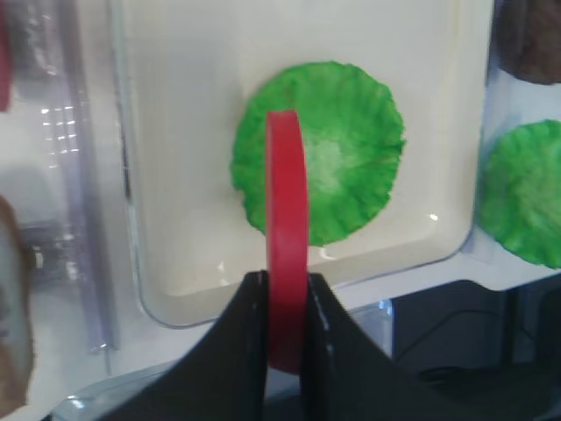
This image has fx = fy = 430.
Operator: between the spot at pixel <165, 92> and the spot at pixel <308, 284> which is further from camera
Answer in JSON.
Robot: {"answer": "spot at pixel <165, 92>"}
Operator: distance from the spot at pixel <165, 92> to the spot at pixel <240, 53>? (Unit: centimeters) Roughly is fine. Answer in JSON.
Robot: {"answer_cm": 5}
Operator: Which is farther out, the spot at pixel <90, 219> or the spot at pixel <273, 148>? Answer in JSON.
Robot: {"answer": "spot at pixel <90, 219>"}
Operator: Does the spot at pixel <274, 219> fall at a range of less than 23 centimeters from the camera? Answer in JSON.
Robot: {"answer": true}
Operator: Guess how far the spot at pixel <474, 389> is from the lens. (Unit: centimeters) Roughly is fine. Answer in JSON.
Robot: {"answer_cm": 48}
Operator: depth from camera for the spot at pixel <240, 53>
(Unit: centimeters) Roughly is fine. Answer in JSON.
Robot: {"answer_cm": 26}
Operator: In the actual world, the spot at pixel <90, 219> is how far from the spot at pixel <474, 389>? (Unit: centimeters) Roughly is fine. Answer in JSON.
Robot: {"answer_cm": 45}
